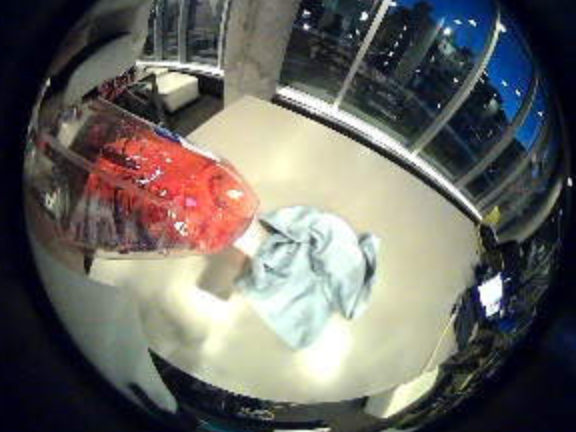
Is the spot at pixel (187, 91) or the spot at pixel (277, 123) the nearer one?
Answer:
the spot at pixel (277, 123)
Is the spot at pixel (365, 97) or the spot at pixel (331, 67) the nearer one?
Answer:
the spot at pixel (331, 67)
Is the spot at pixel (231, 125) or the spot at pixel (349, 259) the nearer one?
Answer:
the spot at pixel (349, 259)
